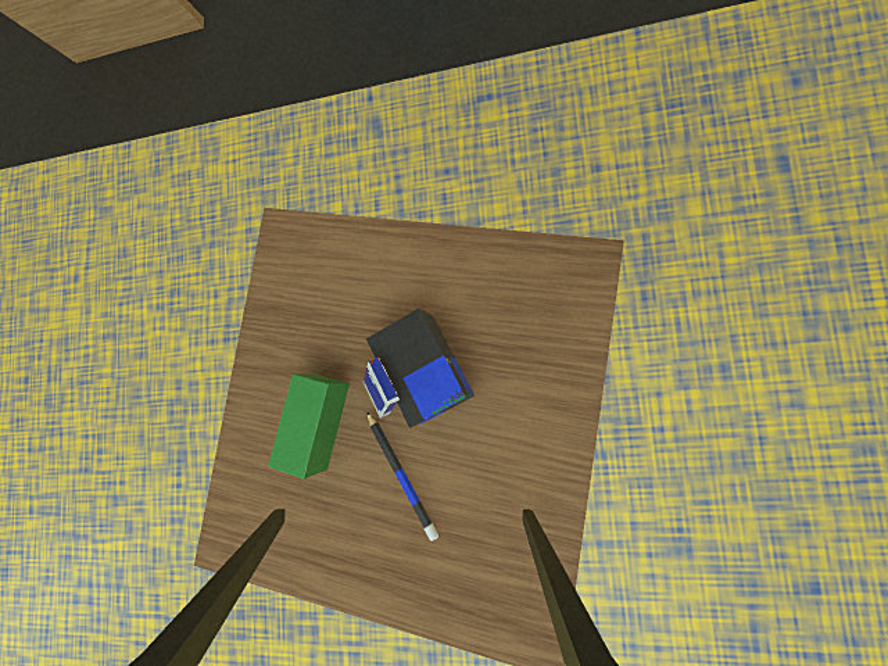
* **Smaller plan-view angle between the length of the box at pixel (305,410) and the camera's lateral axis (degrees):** 76
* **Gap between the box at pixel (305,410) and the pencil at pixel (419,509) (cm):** 3.0
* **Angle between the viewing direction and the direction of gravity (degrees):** 14
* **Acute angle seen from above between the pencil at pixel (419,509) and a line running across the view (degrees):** 59
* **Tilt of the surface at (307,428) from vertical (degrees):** 89
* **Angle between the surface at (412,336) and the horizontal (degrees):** 0
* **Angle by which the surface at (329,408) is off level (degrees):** 89
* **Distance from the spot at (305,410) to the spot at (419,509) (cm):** 15.5
